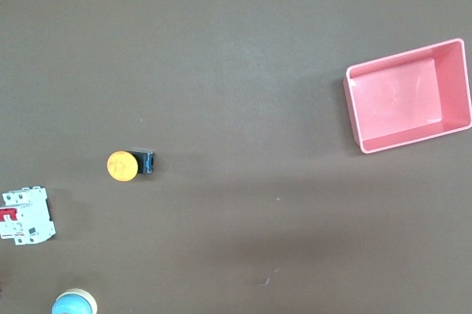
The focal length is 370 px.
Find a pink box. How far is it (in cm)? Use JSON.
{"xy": [407, 97], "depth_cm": 52.6}
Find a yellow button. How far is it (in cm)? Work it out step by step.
Pixel: (123, 167)
Edges: (107, 166), (138, 166)
Apparent size = 138 - 107 = 31 px
Real size ≈ 4.0 cm
Distance from the camera = focal length * real size / apparent size = 370 * 4.0 / 31 = 47.7 cm
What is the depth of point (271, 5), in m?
0.50
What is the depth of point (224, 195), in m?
0.56
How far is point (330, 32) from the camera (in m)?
0.51
